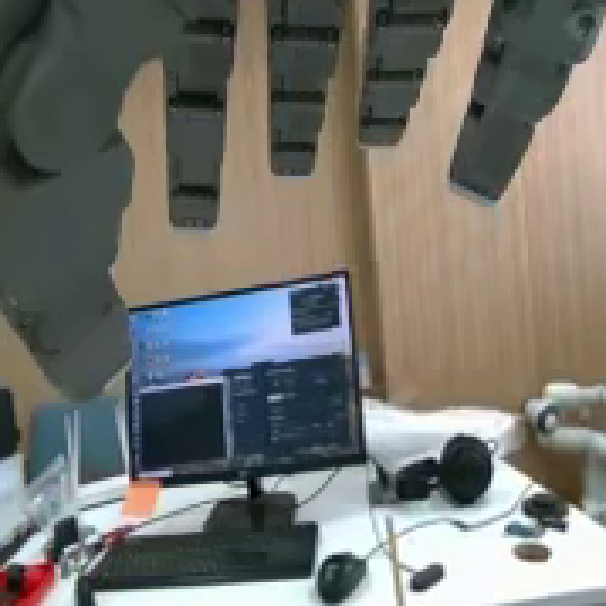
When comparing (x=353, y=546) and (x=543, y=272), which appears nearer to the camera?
(x=353, y=546)

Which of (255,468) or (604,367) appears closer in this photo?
(255,468)

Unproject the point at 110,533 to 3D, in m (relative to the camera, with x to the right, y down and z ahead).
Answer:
(-0.448, 0.402, 1.044)

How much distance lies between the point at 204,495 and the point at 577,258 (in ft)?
7.876

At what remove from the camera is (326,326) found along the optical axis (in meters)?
1.038

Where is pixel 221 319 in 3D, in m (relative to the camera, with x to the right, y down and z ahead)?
(-0.190, 0.030, 1.071)

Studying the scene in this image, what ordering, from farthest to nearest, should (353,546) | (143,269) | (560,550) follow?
1. (143,269)
2. (353,546)
3. (560,550)

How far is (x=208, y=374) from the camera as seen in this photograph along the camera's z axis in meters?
1.058

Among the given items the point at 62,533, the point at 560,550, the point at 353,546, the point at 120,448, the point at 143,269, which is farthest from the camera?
the point at 143,269

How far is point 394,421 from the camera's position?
106.5 centimetres

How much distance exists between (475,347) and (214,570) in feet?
6.618

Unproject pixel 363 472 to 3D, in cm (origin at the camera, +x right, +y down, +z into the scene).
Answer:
(15.8, 33.5, 121.9)

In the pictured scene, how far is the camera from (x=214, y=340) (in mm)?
1066

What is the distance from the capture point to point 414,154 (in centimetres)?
252.0

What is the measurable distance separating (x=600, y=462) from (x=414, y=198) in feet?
4.478

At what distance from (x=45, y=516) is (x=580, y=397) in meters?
2.435

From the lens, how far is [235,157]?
8.789 feet

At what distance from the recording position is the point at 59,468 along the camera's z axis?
1079mm

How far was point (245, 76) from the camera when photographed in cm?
269.5

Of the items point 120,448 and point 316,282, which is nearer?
point 316,282

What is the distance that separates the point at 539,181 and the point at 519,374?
2.744 feet

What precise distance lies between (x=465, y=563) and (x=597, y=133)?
102.54 inches

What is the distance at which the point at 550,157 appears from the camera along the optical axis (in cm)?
267.7
